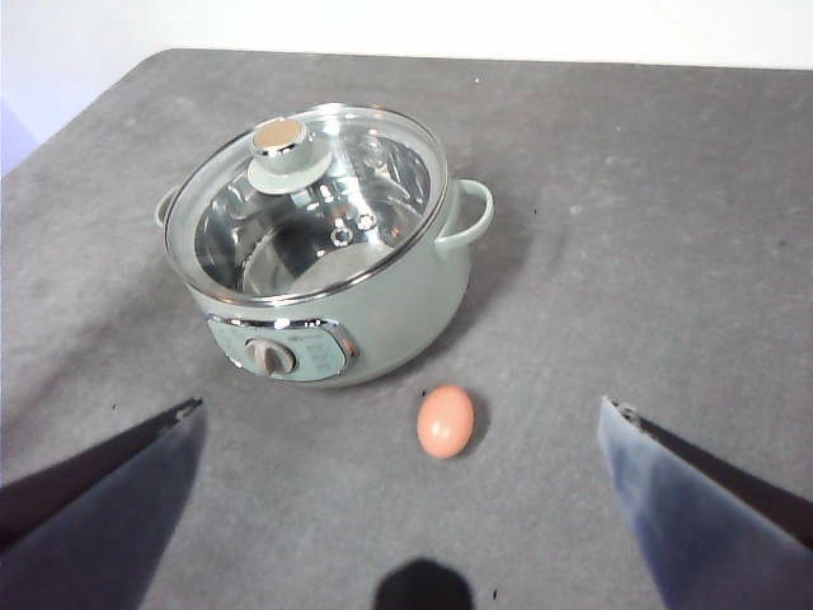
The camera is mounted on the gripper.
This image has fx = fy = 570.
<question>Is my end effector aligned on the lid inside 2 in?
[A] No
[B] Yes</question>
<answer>[A]</answer>
